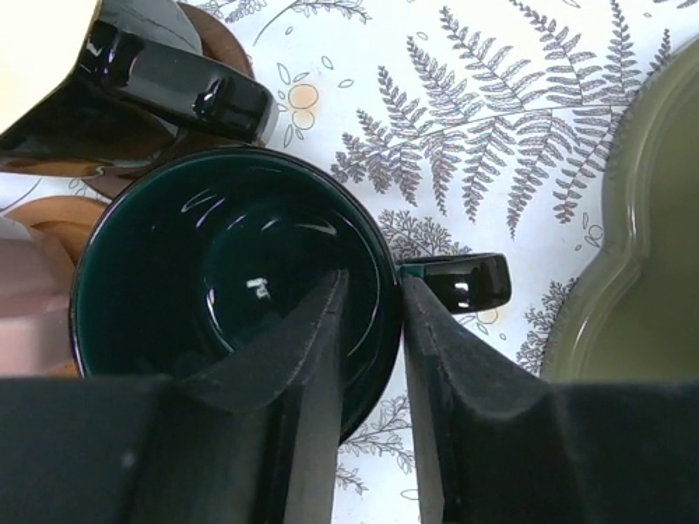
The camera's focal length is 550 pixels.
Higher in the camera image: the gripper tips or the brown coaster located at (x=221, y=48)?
the brown coaster located at (x=221, y=48)
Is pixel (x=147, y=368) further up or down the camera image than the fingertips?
down
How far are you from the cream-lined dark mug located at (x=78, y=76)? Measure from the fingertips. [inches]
3.5 in
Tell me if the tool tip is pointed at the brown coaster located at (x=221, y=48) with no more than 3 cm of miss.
no
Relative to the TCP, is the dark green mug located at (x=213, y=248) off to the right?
no
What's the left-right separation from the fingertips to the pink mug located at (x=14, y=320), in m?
left by 0.088 m
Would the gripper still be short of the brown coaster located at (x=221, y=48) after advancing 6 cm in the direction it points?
yes
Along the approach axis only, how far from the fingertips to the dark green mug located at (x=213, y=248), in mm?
27 mm
